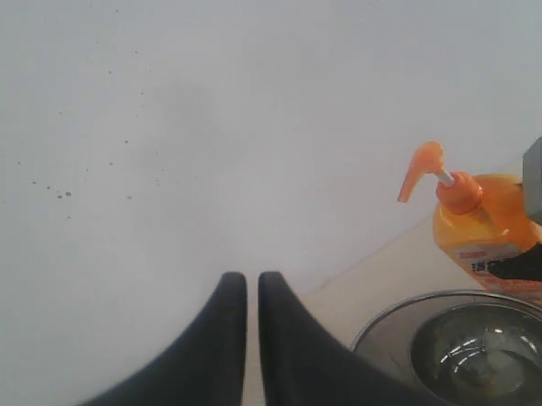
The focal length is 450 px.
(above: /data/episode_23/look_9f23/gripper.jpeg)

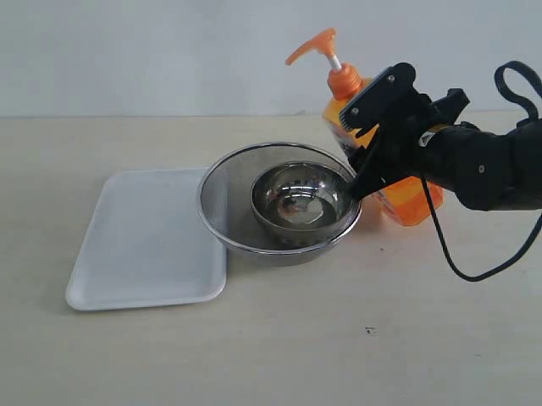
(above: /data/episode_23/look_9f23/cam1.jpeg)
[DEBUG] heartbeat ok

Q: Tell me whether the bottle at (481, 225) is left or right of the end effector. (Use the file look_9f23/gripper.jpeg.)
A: right
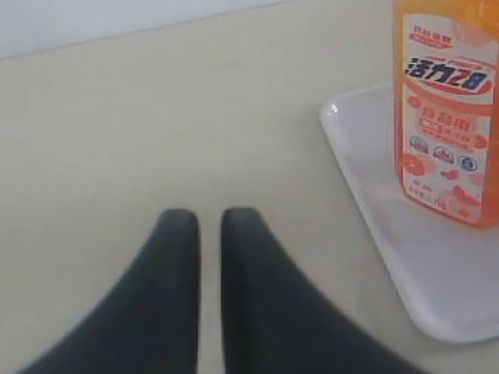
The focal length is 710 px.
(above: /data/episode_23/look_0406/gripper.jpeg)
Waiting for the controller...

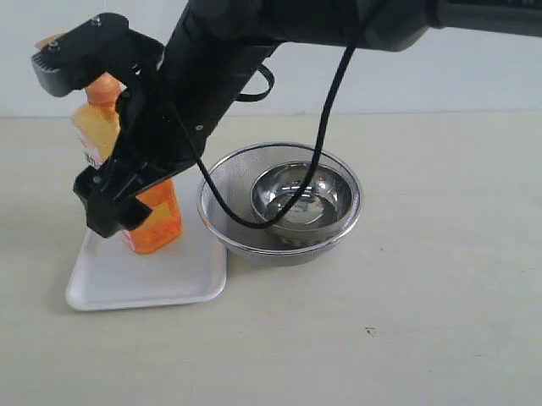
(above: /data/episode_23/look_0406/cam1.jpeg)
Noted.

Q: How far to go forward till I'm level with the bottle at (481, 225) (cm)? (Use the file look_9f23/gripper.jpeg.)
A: 28.8
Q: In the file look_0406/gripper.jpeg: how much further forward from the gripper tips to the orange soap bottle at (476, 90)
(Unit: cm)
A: 32.1
